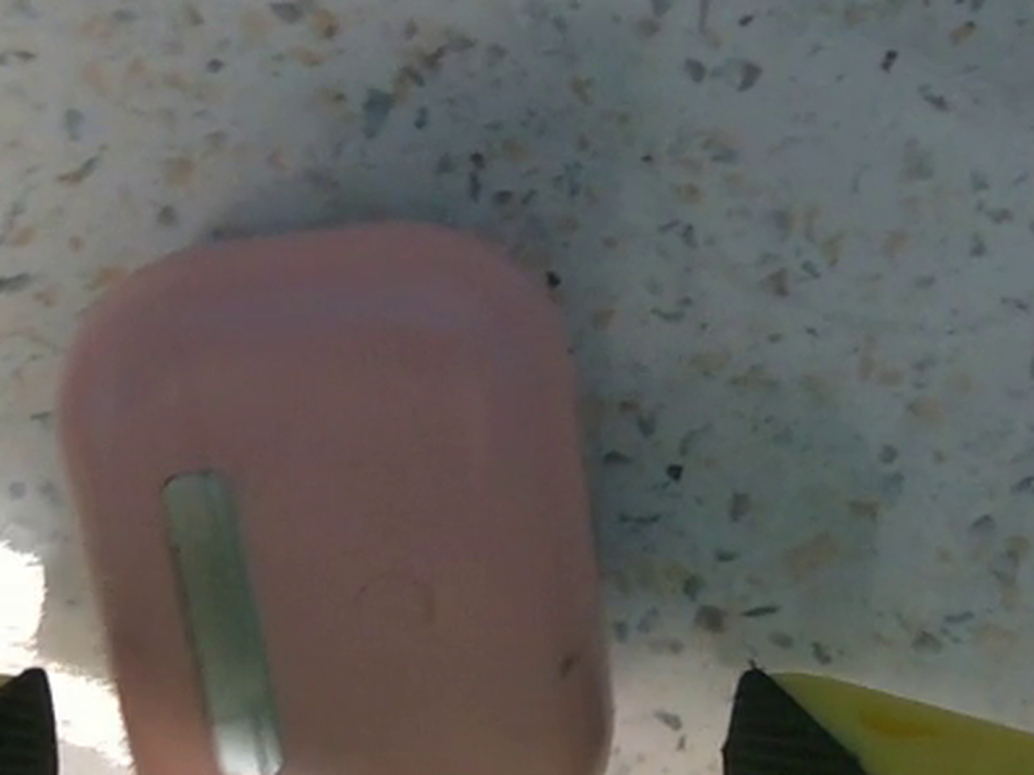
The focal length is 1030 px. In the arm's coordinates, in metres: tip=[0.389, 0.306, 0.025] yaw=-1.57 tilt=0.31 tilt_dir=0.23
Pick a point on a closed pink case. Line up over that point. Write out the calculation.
Closed pink case: pixel (340, 544)
Spot straight below the gripper: (387, 724)
Gap right in the picture ≈ -0.003 m
Gap up in the picture ≈ 0.020 m
Picture right, in the arm's axes = (cos(yaw), sin(yaw)) = (cos(-1.57), sin(-1.57)) = (0.001, -1.000)
Picture up, in the arm's axes = (-sin(yaw), cos(yaw)) = (1.000, 0.001)
Move = gap right * picture right + gap up * picture up = -0.003 * (0.001, -1.000) + 0.020 * (1.000, 0.001) = (0.020, 0.003) m
Goal = tip + move = (0.389, 0.306) + (0.020, 0.003) = (0.409, 0.309) m
Length of the move = sqrt(0.020^2 + 0.003^2) = 0.02022 m
Already lined up (within 0.02 m)? 0.02022 >= 0.02, so no
